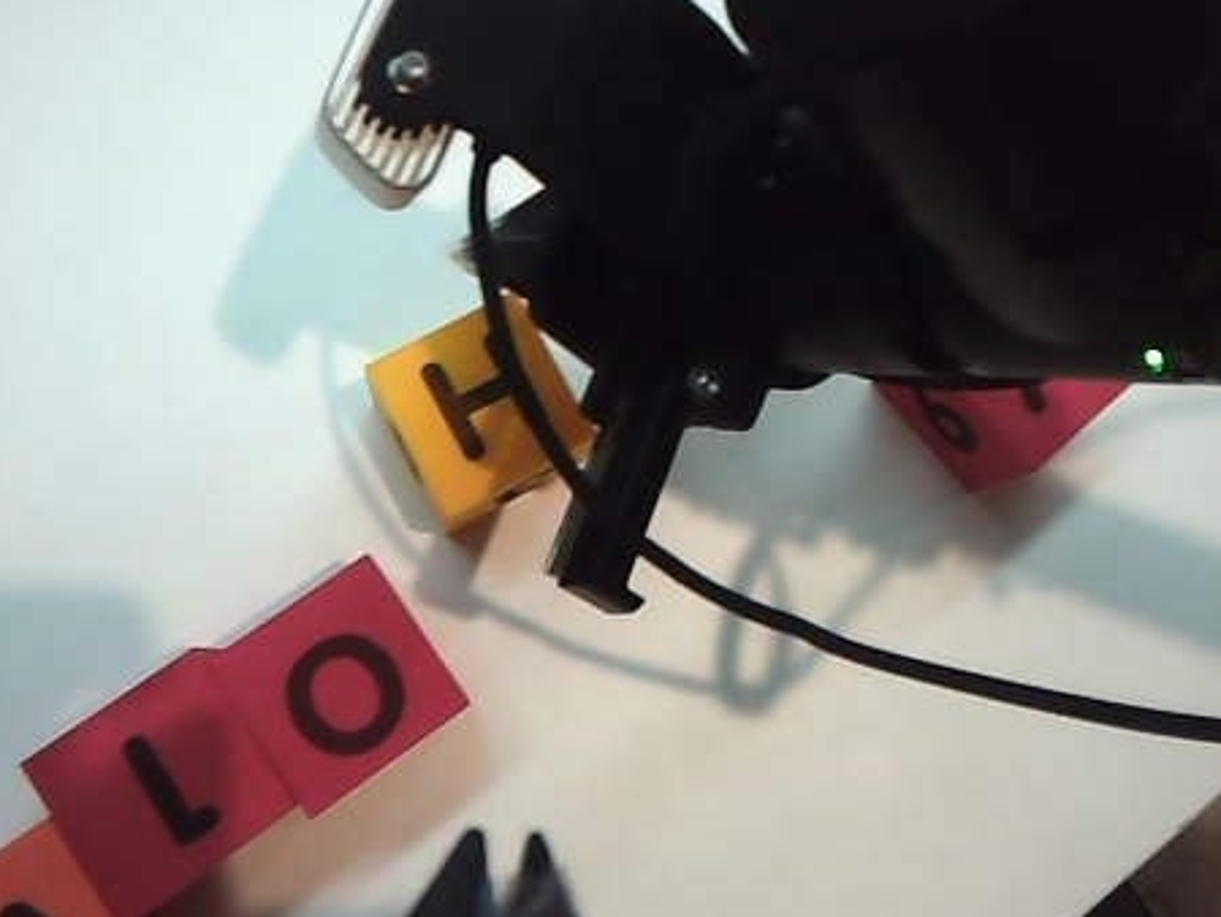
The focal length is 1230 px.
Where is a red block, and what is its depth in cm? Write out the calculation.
Position in the image: (340, 682)
Edges: (261, 739), (420, 630)
Size in the image = √((420 − 261)² + (739 − 630)²) = 193 px
Real size ≈ 5.0 cm
Distance = focal length × real size ÷ size in the image = 1230 × 5.0 ÷ 193 = 31.9 cm
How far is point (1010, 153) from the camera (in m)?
0.164
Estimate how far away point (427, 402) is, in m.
0.355
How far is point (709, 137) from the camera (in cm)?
25.0
